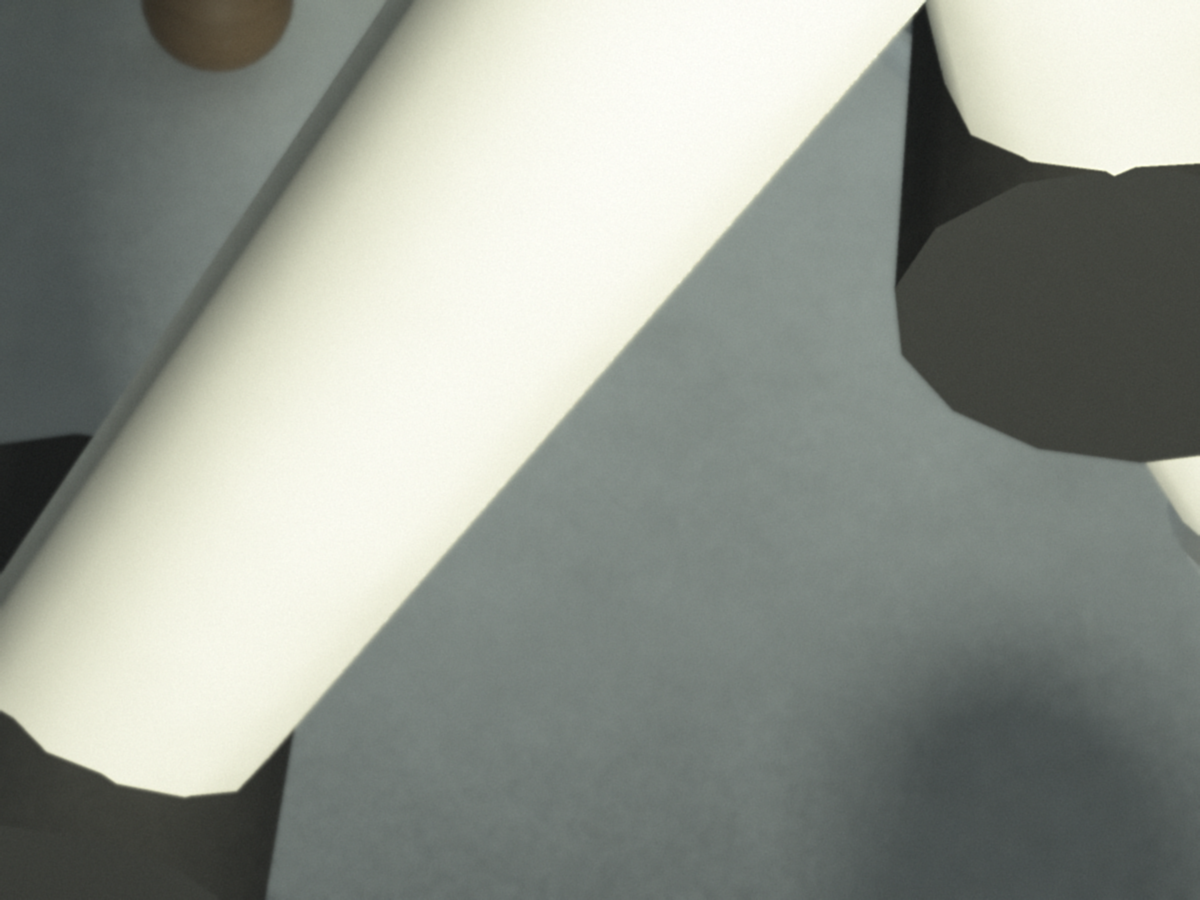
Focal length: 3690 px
depth of the point at x=384, y=635 -> 34.5 inches
From where the camera is, is the point at x=122, y=402 the more distant one compared to the point at x=418, y=594? -> no
Which is the far one, the point at x=451, y=219 or the point at x=284, y=759? -> the point at x=284, y=759
Report the depth value at the point at x=294, y=535. -> 21.0 inches
